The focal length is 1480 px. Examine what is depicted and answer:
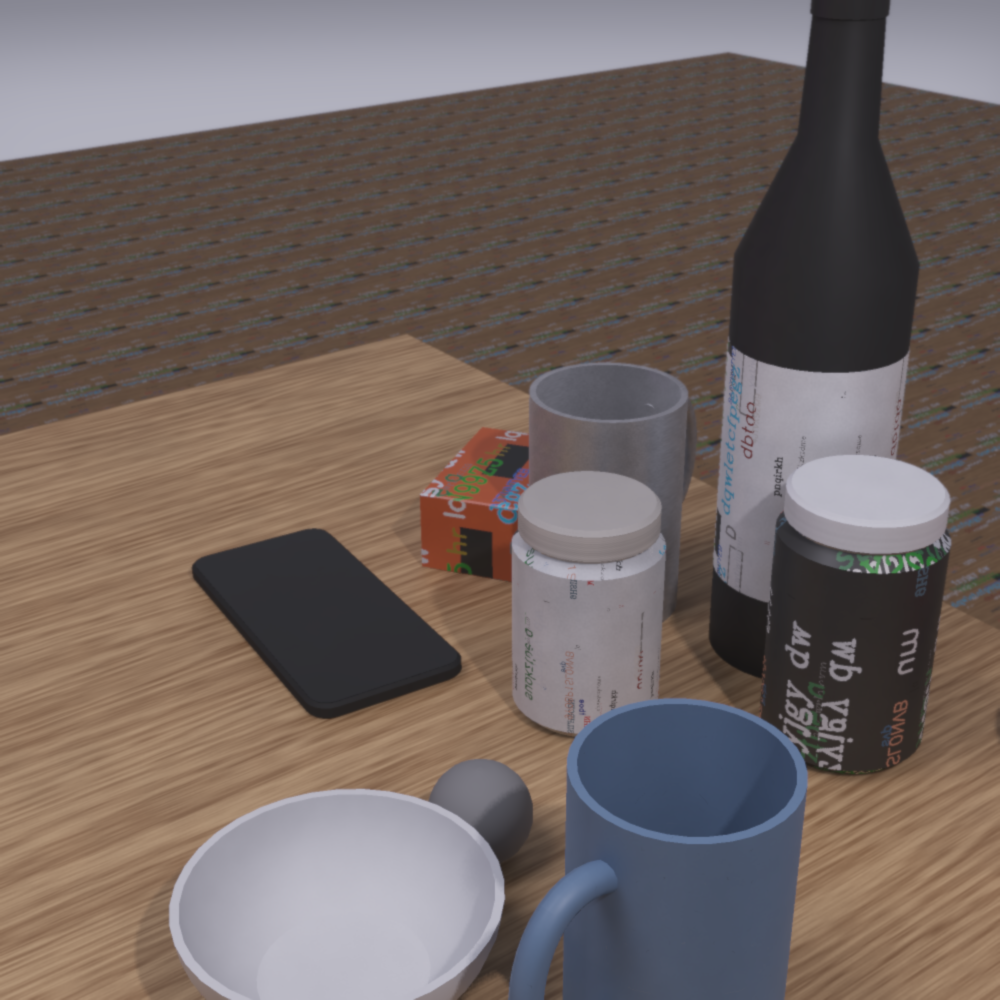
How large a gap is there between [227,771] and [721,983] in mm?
254

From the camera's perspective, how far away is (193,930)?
489 mm

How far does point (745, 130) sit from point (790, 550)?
16.009ft

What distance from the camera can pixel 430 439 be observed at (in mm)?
908

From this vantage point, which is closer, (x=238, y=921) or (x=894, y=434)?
(x=238, y=921)

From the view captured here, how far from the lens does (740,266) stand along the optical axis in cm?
60.7

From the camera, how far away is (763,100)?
18.610 feet

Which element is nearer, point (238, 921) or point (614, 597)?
point (238, 921)

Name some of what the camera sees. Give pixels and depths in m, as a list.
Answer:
- bowl [338,902]: 0.529 m
- phone [325,622]: 0.699 m

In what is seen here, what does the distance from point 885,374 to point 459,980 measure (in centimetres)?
30.2

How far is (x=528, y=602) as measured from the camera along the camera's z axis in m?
0.61

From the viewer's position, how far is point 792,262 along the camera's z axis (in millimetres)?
586

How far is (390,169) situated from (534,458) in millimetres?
4197

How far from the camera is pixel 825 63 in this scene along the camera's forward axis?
56.9 centimetres

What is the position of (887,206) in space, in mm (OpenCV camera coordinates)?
(154, -117, 586)

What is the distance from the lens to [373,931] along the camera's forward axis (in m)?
0.52

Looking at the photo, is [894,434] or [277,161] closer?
[894,434]

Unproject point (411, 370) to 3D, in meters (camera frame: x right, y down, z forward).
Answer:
(-0.061, -0.089, 1.012)
